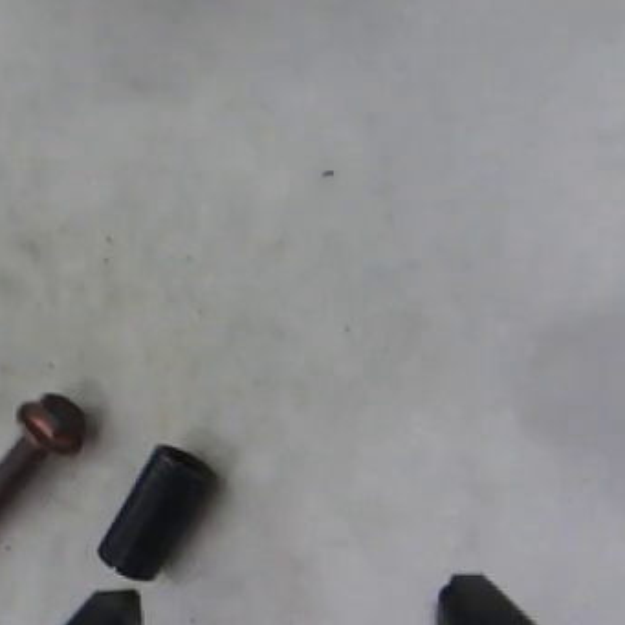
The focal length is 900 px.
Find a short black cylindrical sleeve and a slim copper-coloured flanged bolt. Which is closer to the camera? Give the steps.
Short black cylindrical sleeve: pixel (154, 510), depth ≈ 21.8 cm
Slim copper-coloured flanged bolt: pixel (2, 492), depth ≈ 24.6 cm
Compare the depths: 21.8 < 24.6
Closer: short black cylindrical sleeve
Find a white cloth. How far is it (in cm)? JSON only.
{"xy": [514, 215], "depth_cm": 20.4}
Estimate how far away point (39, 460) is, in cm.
24.3
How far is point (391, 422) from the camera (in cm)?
21.1
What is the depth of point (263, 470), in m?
0.222
